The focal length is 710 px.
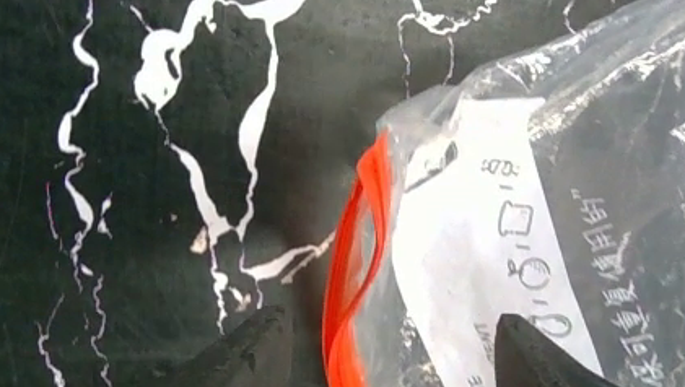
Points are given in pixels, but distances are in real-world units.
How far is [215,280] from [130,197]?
34mm

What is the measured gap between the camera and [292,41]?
0.636ft

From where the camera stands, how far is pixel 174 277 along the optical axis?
0.21 metres

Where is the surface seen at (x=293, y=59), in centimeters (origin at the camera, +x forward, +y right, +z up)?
(19.6, -1.3, 3.6)

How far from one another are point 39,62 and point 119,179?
0.114ft

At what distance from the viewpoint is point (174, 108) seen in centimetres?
19.3

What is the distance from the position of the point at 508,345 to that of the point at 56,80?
132mm

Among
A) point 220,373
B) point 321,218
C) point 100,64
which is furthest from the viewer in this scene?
point 321,218

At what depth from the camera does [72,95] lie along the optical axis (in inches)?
7.37

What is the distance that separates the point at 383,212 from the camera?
201 mm

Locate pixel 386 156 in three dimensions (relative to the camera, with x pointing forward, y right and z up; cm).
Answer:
(20.1, 1.3, 1.0)

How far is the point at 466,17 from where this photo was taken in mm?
201

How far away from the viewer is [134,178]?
197 millimetres

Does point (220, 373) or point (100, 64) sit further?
point (100, 64)

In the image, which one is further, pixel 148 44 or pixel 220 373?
pixel 148 44

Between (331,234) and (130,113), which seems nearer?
(130,113)

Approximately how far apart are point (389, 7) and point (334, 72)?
0.076 feet

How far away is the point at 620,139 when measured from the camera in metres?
0.22

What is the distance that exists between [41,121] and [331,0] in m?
0.08

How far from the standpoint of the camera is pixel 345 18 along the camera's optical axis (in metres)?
0.20

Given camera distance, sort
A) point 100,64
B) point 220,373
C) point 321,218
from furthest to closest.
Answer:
point 321,218 → point 100,64 → point 220,373

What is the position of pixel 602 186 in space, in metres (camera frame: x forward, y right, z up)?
(0.217, 0.083, 0.002)
